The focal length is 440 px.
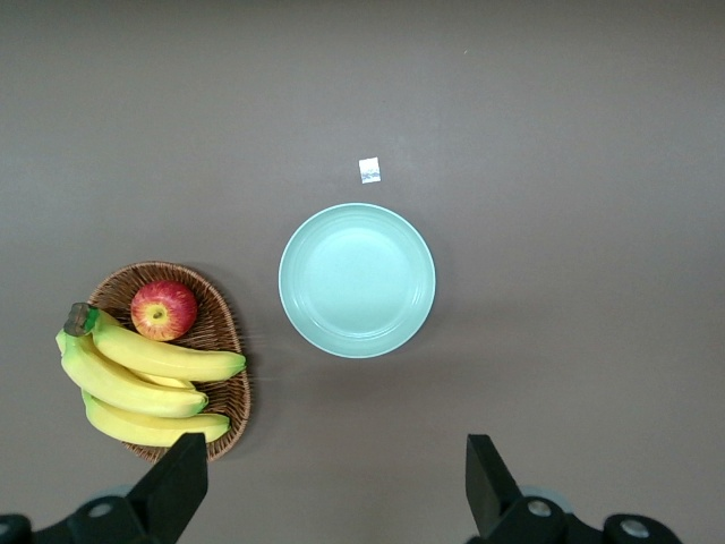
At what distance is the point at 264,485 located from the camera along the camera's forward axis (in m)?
0.623

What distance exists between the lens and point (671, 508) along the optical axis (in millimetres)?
599

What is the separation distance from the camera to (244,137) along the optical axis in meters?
0.563

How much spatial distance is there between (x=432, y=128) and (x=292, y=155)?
18.0cm

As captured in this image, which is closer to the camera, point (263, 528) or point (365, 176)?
point (365, 176)

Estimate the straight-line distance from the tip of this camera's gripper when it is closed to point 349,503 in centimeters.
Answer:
52.6

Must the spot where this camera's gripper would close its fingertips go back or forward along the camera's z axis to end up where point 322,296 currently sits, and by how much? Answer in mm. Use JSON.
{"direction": "forward", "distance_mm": 413}

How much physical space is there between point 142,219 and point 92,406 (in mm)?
245

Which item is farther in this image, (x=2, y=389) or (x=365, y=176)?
(x=2, y=389)

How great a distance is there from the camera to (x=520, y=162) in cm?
55.1

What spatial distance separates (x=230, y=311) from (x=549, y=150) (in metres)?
0.464

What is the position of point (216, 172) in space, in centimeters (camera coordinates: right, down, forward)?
(-19.4, -13.6, 57.0)

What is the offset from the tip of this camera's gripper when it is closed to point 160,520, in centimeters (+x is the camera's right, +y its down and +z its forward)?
(-4.4, 0.3, -4.9)

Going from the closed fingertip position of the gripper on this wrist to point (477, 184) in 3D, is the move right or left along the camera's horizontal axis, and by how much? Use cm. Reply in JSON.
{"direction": "right", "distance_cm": 15.2}

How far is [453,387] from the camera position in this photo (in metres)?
0.592

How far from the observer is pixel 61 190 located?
1.916 feet

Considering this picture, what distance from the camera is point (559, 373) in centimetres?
58.3

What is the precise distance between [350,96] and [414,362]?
35.3cm

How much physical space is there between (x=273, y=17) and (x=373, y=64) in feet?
0.450

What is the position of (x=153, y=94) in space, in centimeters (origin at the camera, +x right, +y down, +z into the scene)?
(-27.4, -23.5, 56.1)

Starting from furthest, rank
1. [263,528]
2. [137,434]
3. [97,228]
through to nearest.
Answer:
[263,528], [97,228], [137,434]

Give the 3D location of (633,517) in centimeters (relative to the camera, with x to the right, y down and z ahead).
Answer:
(6.1, 5.5, 9.9)

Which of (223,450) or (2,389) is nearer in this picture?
(223,450)

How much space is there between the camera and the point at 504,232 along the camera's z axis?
0.563 m

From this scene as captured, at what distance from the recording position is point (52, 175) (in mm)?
581

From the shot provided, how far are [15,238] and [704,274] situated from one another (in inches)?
36.05

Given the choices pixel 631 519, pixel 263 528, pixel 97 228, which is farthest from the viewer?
pixel 263 528
